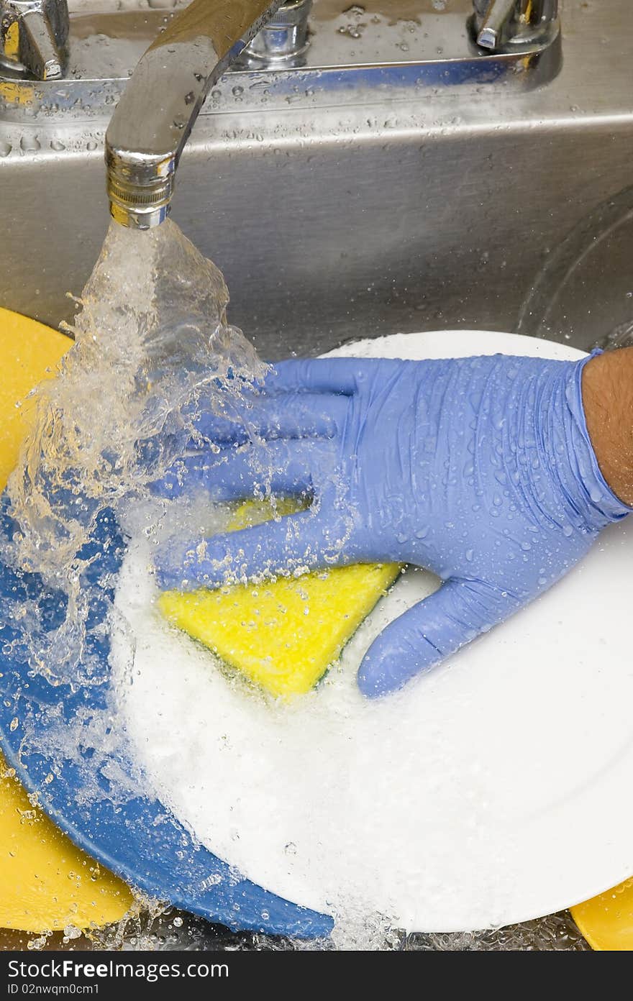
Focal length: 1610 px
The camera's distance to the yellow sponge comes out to 0.700 m.
